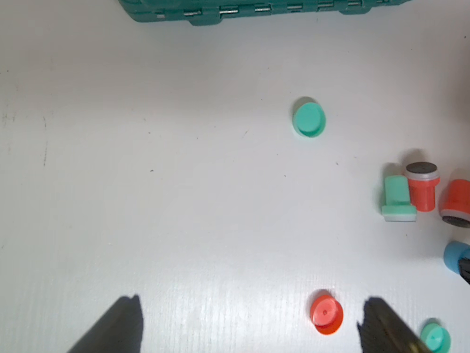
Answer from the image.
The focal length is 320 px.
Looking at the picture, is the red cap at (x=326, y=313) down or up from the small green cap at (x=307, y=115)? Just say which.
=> Down
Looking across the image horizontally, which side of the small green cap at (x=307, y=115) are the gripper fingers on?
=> Left
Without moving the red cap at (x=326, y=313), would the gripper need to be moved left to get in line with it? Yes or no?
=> No
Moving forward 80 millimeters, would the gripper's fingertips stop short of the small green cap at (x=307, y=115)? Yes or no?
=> Yes
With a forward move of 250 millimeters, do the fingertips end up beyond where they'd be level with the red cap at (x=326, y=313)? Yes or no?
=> Yes
